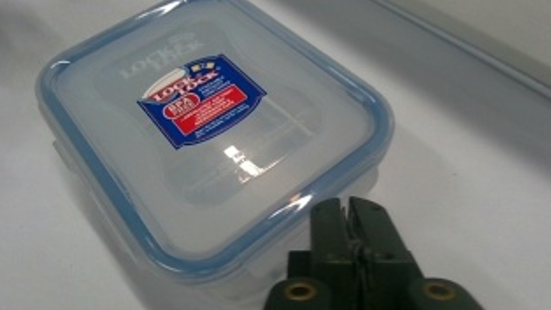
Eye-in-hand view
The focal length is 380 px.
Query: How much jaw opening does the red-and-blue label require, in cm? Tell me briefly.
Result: I'd estimate 4 cm.
